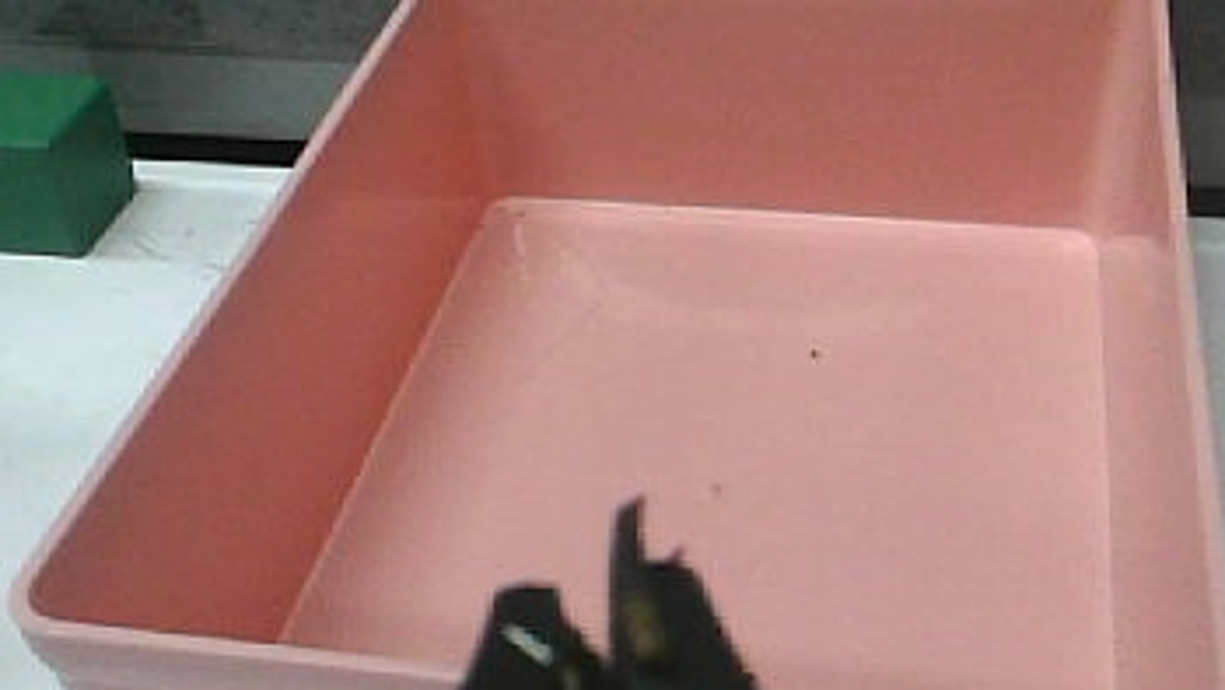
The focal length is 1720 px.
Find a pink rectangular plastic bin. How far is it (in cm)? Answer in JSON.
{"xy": [796, 246], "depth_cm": 59.9}
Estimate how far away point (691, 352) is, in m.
0.554
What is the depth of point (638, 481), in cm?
50.7
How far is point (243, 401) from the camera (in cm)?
44.2
